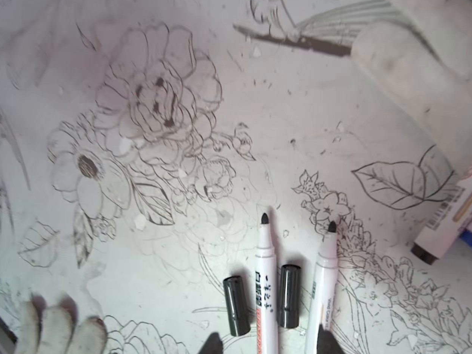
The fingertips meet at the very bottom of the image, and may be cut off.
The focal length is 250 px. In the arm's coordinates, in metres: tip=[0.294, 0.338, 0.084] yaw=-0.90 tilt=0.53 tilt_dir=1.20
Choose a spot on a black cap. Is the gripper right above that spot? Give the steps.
Black cap: pixel (233, 287)
Where the gripper would land: (298, 291)
Error right in the picture: about -0.042 m
Error up in the picture: about -0.001 m
Picture right, in the arm's axes = (cos(yaw), sin(yaw)) = (cos(-0.90), sin(-0.90)) = (0.622, -0.783)
Picture up, in the arm's axes = (-sin(yaw), cos(yaw)) = (0.783, 0.622)
Move = error right * picture right + error up * picture up = -0.042 * (0.622, -0.783) + (-0.001) * (0.783, 0.622) = (-0.027, 0.032) m
New position = tip + move = (0.294, 0.338) + (-0.027, 0.032) = (0.267, 0.370) m
Distance to move = sqrt((-0.027)^2 + 0.032^2) = 0.042 m
Lined up (within 0.02 m)? 0.042 >= 0.02, so no
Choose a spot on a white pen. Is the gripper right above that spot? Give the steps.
White pen: pixel (326, 263)
Where the gripper would land: (298, 291)
Error right in the picture: about 0.016 m
Error up in the picture: about 0.018 m
Picture right, in the arm's axes = (cos(yaw), sin(yaw)) = (cos(-0.90), sin(-0.90)) = (0.622, -0.783)
Picture up, in the arm's axes = (-sin(yaw), cos(yaw)) = (0.783, 0.622)
Move = error right * picture right + error up * picture up = 0.016 * (0.622, -0.783) + 0.018 * (0.783, 0.622) = (0.024, -0.001) m
New position = tip + move = (0.294, 0.338) + (0.024, -0.001) = (0.318, 0.337) m
Distance to move = sqrt(0.024^2 + (-0.001)^2) = 0.024 m
Lined up (within 0.02 m)? 0.024 >= 0.02, so no
